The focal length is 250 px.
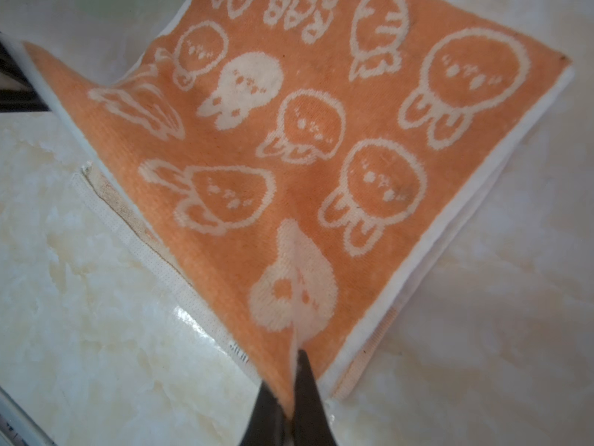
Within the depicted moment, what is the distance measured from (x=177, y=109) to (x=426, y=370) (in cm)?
20.9

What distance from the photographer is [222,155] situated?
15.0 centimetres

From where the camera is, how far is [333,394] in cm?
13.8

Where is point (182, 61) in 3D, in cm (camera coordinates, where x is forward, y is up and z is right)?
(19.1, 11.8, -9.0)

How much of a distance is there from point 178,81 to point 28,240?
17.9cm

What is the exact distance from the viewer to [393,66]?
15.7 centimetres

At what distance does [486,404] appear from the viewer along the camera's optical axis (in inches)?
5.09

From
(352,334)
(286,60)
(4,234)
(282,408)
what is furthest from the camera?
(4,234)

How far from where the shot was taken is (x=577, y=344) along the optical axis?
0.416 ft

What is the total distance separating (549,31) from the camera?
0.153 m

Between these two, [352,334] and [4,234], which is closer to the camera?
[352,334]

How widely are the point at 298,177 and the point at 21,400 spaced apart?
257mm

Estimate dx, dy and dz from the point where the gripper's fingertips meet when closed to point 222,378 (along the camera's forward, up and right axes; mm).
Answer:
(60, -41, -42)

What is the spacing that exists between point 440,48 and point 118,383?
0.949ft

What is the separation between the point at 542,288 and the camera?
5.24 inches

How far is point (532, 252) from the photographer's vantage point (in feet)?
0.448

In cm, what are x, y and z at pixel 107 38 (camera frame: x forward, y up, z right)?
(22.1, 15.8, -17.4)

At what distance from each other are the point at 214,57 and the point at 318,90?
0.289ft

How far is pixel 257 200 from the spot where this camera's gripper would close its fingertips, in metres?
0.075

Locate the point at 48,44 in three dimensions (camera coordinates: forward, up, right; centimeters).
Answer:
(23.6, 16.5, -24.6)

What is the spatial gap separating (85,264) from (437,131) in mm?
260

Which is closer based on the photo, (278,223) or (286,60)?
(278,223)

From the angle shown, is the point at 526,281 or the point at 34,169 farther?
the point at 34,169

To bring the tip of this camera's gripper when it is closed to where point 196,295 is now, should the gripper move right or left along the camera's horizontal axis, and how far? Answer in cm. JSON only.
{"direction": "left", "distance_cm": 6.3}

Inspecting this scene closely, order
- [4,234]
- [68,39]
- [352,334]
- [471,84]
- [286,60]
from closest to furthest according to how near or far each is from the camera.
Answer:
[352,334] < [471,84] < [286,60] < [4,234] < [68,39]

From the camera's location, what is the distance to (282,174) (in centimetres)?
15.0

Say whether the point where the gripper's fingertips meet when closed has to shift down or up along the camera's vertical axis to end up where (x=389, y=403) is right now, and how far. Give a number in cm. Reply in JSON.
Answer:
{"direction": "down", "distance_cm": 4.0}
